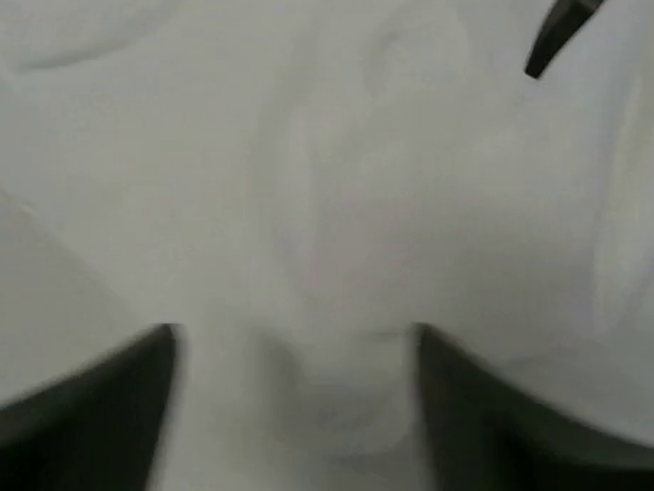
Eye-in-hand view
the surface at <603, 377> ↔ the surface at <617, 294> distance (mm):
30
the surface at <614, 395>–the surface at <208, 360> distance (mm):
162
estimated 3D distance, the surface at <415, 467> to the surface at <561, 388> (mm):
65
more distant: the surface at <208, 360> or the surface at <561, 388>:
surface at <208, 360>
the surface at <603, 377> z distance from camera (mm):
197
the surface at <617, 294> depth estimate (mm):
192
